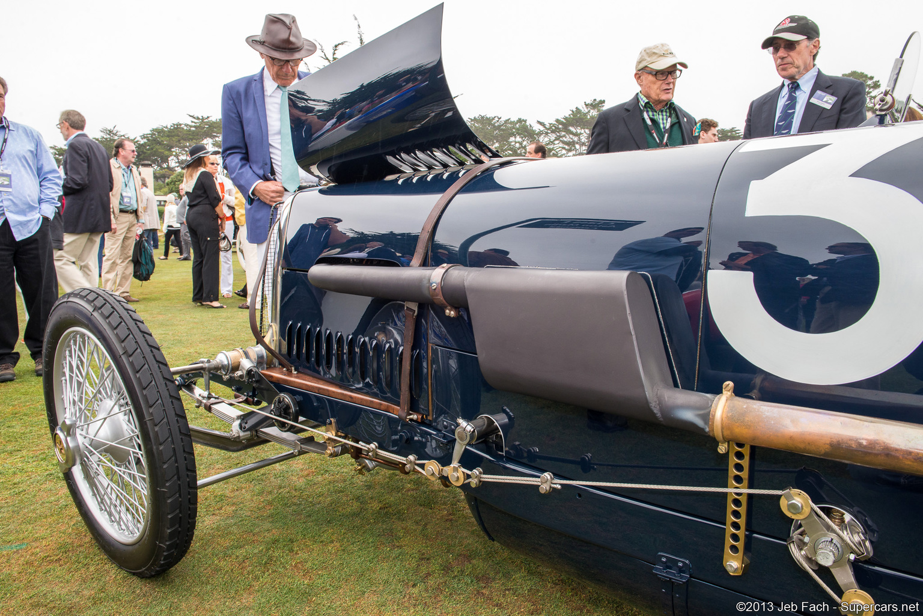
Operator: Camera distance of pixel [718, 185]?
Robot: 1.53 m.
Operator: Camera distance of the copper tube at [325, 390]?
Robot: 2.21 m.
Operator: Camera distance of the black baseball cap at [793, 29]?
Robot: 2.98 m.
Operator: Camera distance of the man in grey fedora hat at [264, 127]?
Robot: 3.18 m.
